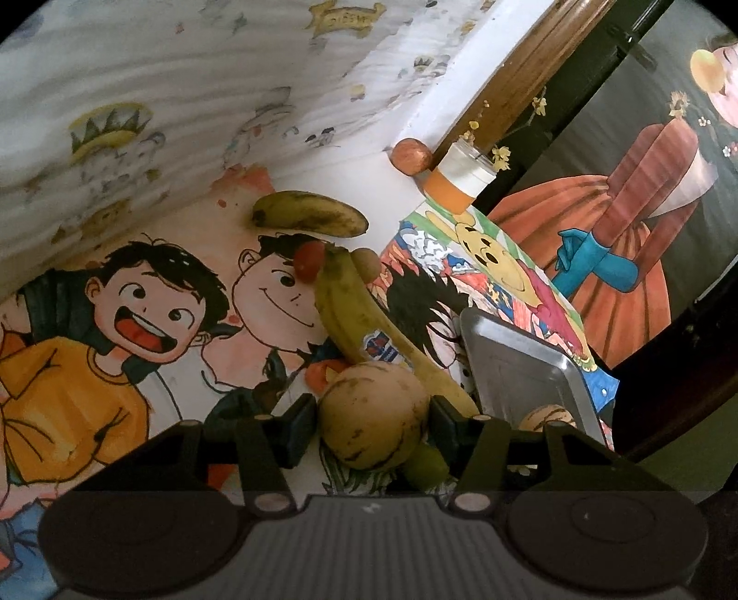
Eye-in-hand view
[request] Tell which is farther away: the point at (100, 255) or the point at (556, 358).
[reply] point at (556, 358)
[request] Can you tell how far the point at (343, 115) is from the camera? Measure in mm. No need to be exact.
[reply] 262
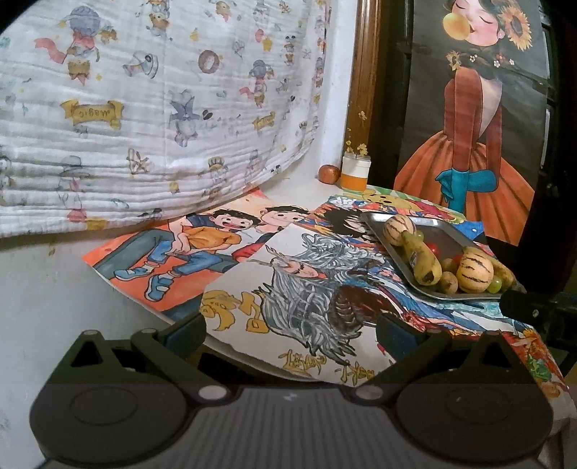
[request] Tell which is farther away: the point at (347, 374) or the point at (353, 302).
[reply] point at (353, 302)
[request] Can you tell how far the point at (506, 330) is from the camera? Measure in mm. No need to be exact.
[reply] 211
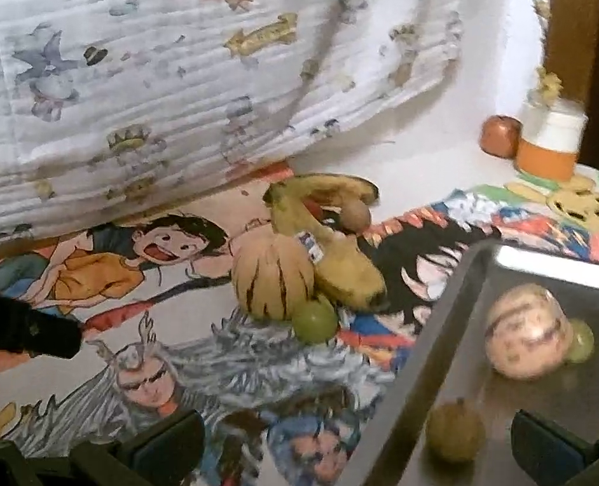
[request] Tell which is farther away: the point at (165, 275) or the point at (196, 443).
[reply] point at (165, 275)
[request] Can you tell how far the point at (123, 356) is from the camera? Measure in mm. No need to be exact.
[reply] 260
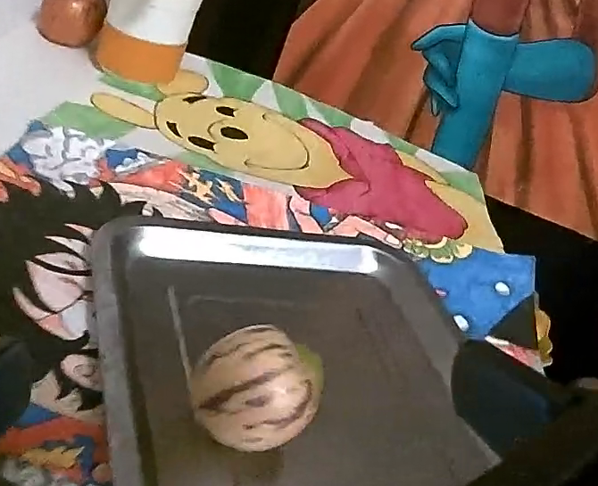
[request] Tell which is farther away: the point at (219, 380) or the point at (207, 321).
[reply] point at (207, 321)
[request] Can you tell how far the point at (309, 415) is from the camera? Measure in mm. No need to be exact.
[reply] 271
